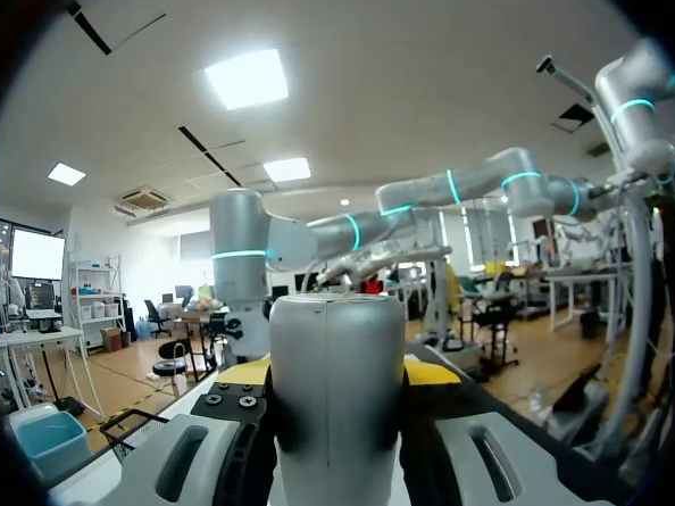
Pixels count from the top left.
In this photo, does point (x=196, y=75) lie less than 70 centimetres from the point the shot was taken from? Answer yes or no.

no

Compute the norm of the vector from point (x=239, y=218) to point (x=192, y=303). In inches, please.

83.9 inches

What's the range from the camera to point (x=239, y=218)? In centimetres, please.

36.9 centimetres

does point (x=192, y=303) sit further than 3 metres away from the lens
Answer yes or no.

no

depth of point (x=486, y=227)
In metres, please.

4.142 metres

